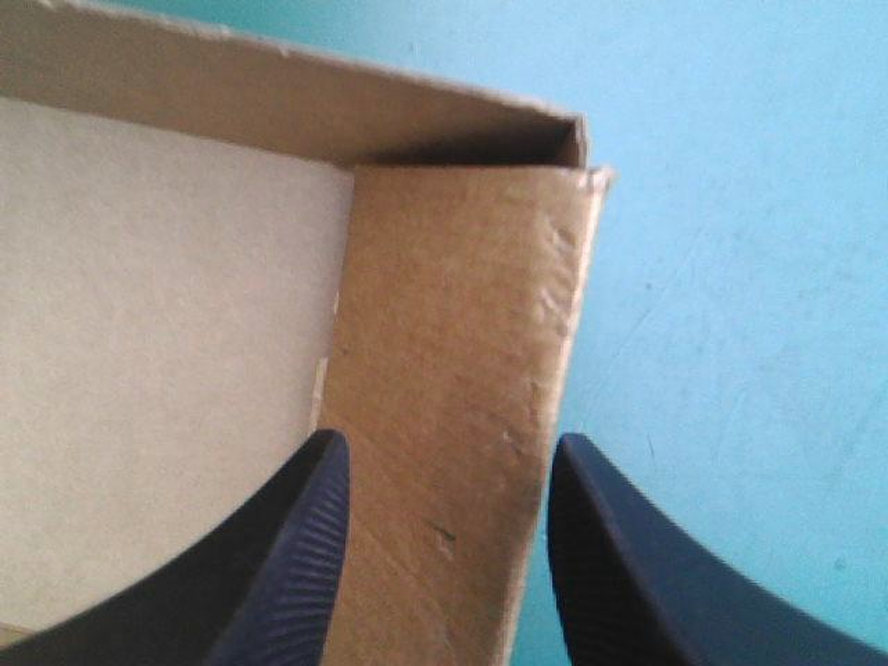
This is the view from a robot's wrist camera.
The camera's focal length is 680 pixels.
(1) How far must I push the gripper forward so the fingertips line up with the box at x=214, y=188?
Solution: around 12.6 centimeters
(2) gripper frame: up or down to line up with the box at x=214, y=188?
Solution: up
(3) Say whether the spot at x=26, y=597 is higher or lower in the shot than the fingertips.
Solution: lower
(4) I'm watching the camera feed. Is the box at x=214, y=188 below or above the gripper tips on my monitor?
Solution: above
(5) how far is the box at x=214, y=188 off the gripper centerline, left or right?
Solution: left 7.8 centimeters
